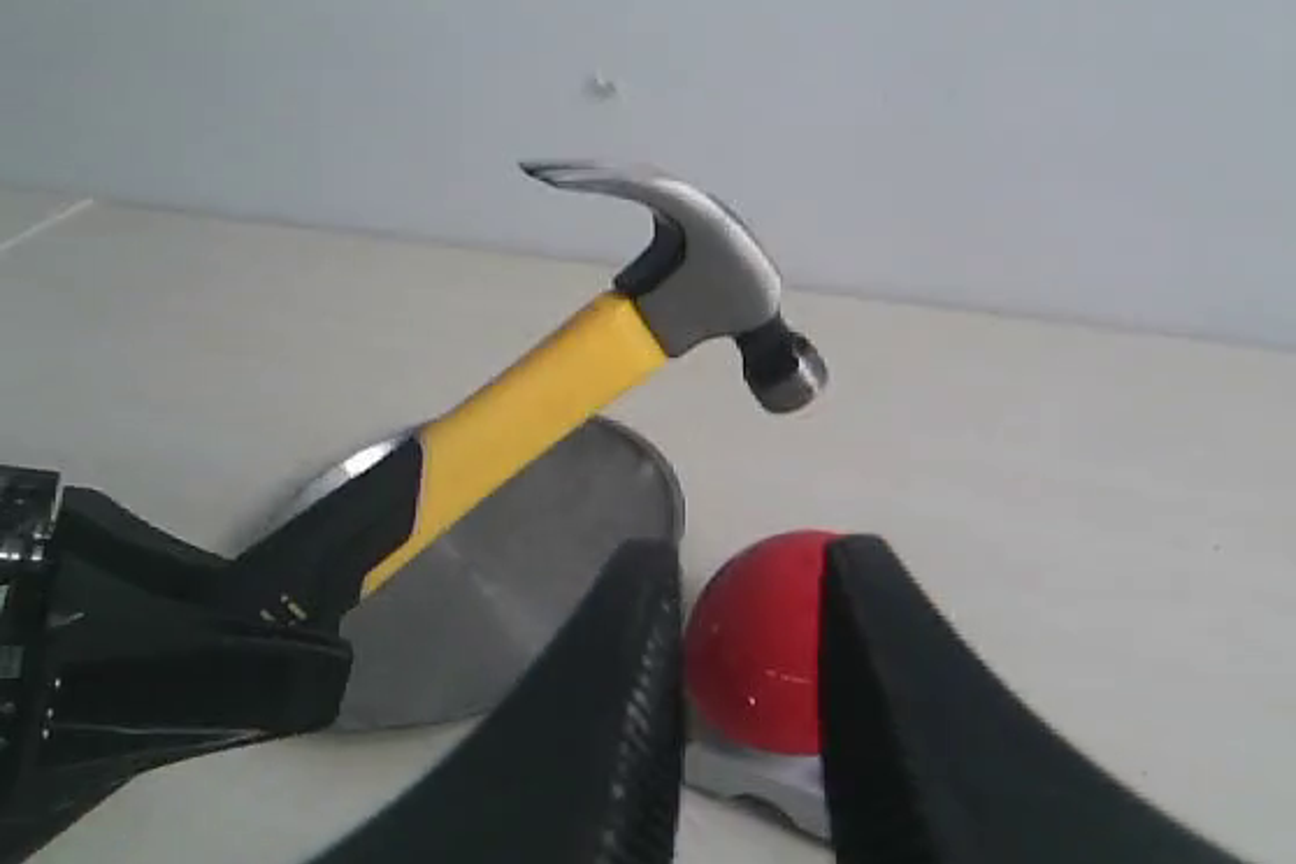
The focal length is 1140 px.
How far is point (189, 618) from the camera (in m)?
0.301
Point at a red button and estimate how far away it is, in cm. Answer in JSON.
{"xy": [760, 663], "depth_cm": 37.7}
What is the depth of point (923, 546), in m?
0.509
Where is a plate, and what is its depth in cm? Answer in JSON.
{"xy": [500, 584], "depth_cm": 51.2}
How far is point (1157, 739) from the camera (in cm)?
41.0
